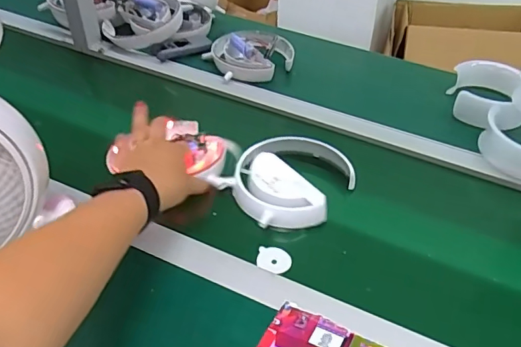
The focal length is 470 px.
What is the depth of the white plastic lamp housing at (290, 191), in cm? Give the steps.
Edge pixels: (232, 186), (355, 185)
True size ≈ 16.7 cm
Apparent size = √((355 - 232)² + (186 - 185)²) = 123 px
Distance = focal length × true size / apparent size = 470 × 16.7 / 123 = 63.8 cm
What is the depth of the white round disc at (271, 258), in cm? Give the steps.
Edge pixels: (255, 260), (292, 260)
True size ≈ 4.3 cm
Apparent size = 292 - 255 = 37 px
Distance = focal length × true size / apparent size = 470 × 4.3 / 37 = 54.6 cm
